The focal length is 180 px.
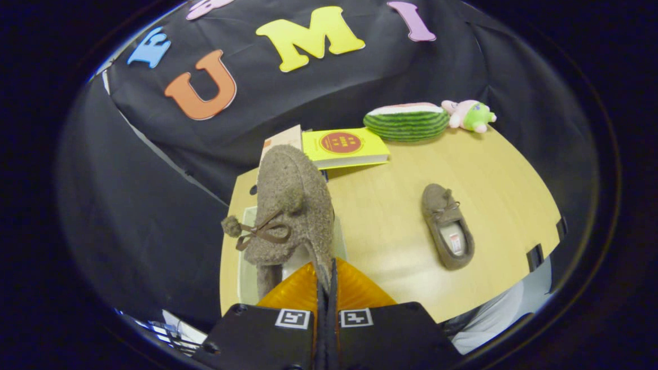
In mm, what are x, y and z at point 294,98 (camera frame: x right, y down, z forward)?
(-136, -405, 667)

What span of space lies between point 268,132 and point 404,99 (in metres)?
0.648

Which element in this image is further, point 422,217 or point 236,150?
point 236,150

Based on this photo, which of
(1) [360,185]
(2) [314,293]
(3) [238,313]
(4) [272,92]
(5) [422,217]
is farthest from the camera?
(4) [272,92]

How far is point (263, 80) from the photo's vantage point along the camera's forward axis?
1.915ft

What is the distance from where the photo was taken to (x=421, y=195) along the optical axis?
454 mm

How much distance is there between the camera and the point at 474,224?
0.340 metres

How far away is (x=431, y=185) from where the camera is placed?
1.330 ft

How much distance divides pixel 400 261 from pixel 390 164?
1.103 ft

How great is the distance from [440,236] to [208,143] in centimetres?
95.7

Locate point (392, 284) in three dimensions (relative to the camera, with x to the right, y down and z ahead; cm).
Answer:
(14.3, 25.2, 33.7)

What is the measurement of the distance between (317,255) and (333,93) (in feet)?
2.432

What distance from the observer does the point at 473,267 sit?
27.8cm

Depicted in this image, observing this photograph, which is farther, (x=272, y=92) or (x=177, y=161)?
(x=177, y=161)

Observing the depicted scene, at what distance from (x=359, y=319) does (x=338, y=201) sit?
0.485 meters

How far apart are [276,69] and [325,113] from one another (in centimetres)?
30.7

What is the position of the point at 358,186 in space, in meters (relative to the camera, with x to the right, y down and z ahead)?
(0.089, 0.005, 0.551)

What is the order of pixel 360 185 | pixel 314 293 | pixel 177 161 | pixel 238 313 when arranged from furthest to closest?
pixel 177 161
pixel 360 185
pixel 314 293
pixel 238 313

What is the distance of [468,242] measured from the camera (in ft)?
0.942

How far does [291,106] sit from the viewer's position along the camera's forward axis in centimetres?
68.9

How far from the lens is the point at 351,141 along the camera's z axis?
1.928 ft

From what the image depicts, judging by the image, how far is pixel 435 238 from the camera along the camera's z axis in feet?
1.104

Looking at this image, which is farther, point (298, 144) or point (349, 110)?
point (349, 110)
